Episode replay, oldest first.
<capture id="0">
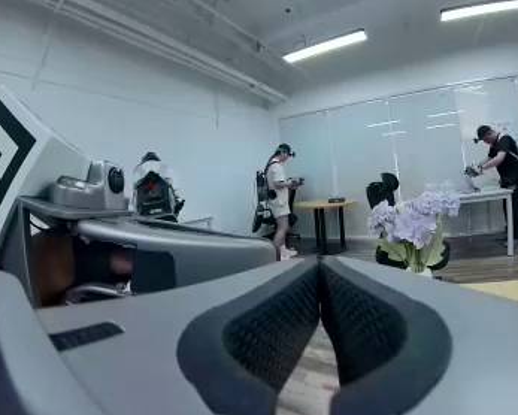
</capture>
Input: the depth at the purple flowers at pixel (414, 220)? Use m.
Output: Roughly 0.4 meters
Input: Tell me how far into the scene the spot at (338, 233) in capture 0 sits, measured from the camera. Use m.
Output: Roughly 4.1 meters
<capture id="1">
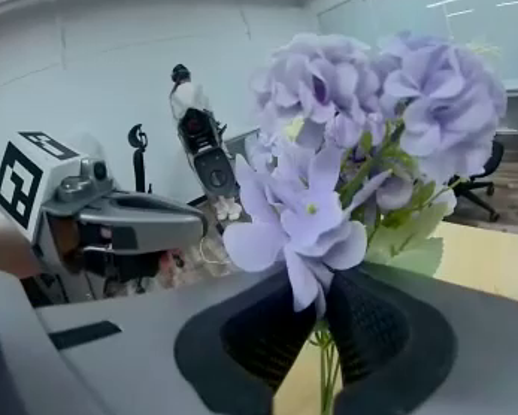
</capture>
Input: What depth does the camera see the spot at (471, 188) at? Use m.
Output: Roughly 1.3 meters
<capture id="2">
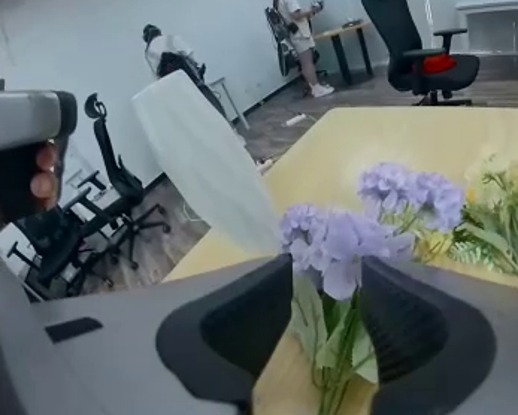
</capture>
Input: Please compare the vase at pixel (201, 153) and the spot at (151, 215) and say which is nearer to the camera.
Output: The vase at pixel (201, 153)
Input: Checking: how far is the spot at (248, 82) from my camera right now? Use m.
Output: Roughly 3.4 meters
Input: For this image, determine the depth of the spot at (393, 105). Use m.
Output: Roughly 1.8 meters
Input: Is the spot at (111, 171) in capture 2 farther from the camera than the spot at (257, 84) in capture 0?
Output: No
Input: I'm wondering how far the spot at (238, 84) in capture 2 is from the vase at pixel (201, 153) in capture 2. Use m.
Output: Roughly 3.7 meters
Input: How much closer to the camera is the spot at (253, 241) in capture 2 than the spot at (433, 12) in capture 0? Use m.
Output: 1.8 meters
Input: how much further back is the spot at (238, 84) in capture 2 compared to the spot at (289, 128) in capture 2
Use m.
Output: Roughly 0.8 meters
